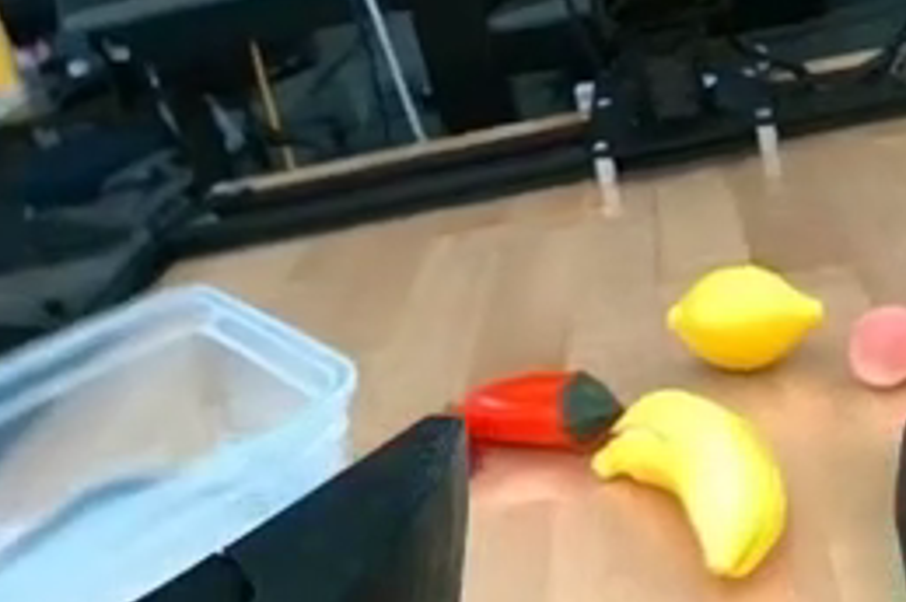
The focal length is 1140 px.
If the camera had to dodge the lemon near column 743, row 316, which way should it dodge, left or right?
left

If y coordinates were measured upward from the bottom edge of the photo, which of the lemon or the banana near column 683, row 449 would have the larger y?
the lemon

